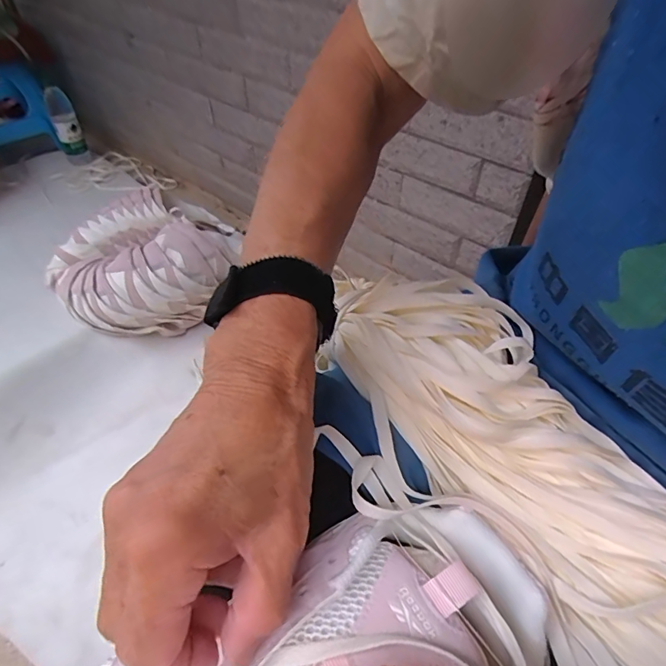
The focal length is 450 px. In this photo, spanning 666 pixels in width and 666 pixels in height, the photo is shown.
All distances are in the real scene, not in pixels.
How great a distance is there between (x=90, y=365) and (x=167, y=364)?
0.436ft

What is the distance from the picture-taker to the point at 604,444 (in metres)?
0.26

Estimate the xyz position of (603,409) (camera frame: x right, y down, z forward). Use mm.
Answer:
(156, 44, 261)

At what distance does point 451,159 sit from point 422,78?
1.435 feet

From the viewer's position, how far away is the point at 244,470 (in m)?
0.16

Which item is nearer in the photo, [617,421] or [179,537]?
[179,537]

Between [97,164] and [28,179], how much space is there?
19.8 cm

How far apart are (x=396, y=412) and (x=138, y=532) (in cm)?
17.3

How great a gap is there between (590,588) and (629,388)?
3.98 inches

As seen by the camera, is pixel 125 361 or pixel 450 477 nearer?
pixel 450 477

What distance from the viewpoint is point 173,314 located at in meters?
0.83

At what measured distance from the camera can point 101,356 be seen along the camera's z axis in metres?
0.84

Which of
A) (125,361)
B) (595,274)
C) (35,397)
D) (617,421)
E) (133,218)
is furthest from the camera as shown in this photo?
(133,218)

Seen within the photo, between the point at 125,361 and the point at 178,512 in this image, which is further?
the point at 125,361

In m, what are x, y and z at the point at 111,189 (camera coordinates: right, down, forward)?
(-0.647, -0.418, 1.314)

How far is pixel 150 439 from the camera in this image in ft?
2.65

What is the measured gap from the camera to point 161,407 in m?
0.84

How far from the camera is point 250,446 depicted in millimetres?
168

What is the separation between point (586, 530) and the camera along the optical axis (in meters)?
0.24

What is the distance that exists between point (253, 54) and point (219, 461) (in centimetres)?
86.7

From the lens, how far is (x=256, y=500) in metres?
0.16

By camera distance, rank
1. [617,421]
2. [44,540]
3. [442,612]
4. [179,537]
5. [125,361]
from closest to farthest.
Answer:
1. [179,537]
2. [442,612]
3. [617,421]
4. [44,540]
5. [125,361]

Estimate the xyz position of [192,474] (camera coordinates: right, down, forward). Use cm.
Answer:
(-4.9, 4.9, 15.7)
